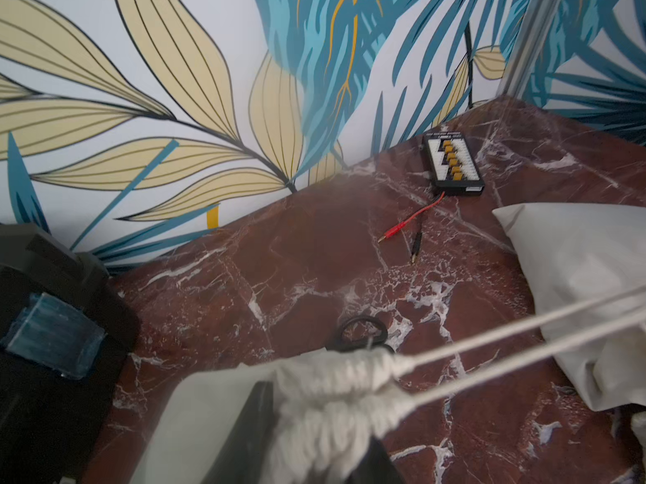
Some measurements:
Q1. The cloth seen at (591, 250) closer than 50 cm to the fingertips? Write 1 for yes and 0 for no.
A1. 1

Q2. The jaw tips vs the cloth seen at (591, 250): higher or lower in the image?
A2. lower

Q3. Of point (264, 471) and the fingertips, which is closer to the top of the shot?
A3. the fingertips

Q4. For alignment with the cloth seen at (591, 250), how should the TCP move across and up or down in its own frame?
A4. right: 28.3 cm, then down: 4.6 cm

